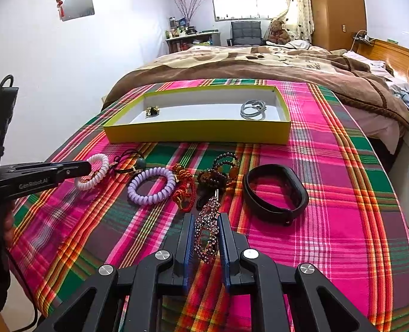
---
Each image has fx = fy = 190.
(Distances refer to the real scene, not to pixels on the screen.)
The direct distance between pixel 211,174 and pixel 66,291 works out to 7.1 in.
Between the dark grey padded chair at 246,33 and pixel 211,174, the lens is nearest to pixel 211,174.
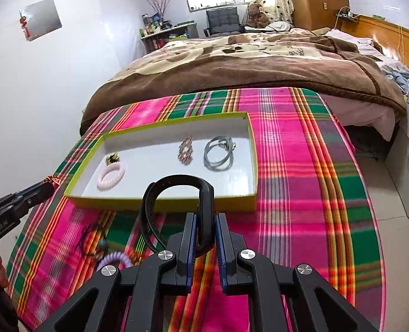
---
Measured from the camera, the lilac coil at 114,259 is 6.8 in away.
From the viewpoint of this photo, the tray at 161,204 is 7.7 in away.
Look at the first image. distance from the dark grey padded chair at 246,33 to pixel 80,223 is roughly 118.7 in
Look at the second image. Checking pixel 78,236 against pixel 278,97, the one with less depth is pixel 78,236.
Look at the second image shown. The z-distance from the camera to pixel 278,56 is 29.6 in.
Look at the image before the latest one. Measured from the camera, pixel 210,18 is 90.4 in away.
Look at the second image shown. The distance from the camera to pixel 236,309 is 4.9 in.
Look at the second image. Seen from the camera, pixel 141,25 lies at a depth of 82.7 in.
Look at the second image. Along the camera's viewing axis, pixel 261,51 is 32.8 in out.
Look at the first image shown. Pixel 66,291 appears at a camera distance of 4.0 in.
